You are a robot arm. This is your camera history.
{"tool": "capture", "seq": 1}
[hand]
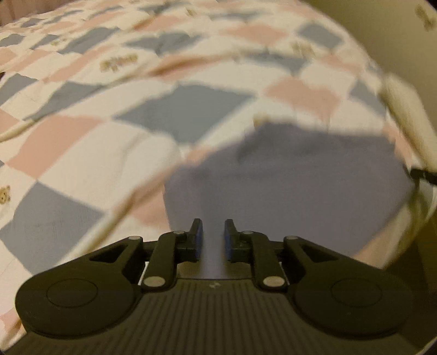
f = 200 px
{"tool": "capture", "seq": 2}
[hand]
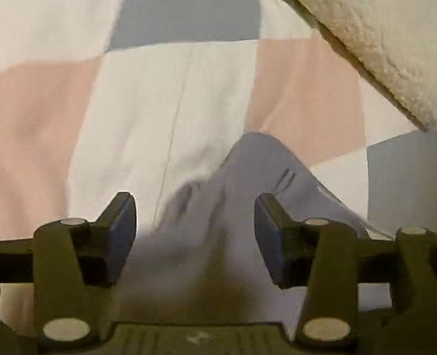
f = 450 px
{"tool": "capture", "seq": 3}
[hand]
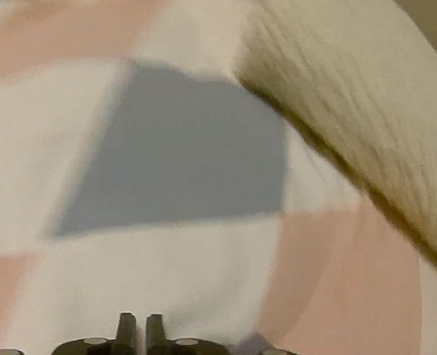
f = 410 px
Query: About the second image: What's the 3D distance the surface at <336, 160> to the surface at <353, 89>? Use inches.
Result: 3
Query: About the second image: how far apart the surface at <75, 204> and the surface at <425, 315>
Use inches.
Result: 9
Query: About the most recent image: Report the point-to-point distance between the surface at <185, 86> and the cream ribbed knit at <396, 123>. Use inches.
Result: 6
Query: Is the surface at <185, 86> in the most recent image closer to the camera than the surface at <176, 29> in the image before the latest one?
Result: yes
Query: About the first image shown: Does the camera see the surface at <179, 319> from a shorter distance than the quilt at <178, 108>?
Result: yes
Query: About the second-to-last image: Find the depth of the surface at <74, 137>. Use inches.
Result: 10
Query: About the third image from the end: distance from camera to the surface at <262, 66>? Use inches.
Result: 14
